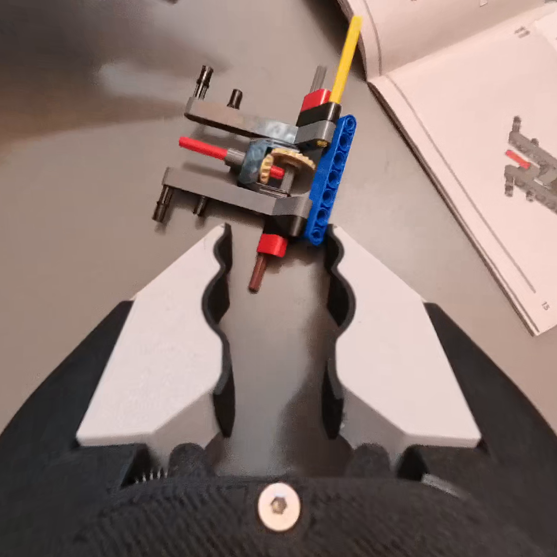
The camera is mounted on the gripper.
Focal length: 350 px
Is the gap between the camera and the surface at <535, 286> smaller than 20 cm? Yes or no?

Yes.

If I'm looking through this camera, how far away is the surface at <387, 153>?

Depth: 16.3 cm.

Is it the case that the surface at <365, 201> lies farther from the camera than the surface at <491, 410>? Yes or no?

Yes.

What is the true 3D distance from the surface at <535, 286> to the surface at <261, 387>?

Straight line: 12.0 cm.

